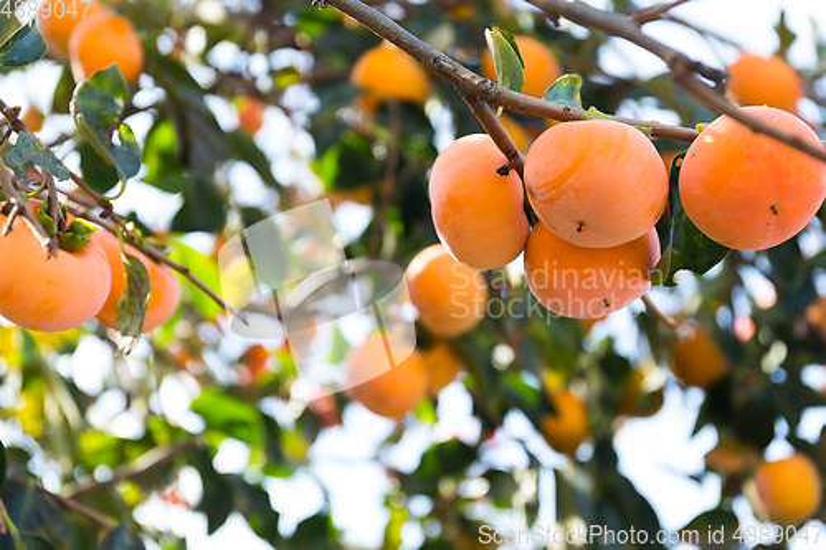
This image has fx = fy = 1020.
What's the z-distance of the green leaf near (684, 240) from the camera (inches)? Digits only.

20.4

Tell me how far into the scene the ripe persimmon near (597, 182) sits, measured from the camera. (Unit: inches) Digits only.

18.6

Say the depth of the brown branch near (147, 250). (Unit: inches) Digits only.

21.7

What is the distance between the camera and the spot at pixel (159, 306) (inches)? Digits only.

22.6

Quick one: depth of the spot at pixel (547, 189) (inches)? Digits only.

18.8

Quick check: how far is the green leaf near (684, 240) from the ripe persimmon near (597, 182) (inches)? Digits only.

2.9

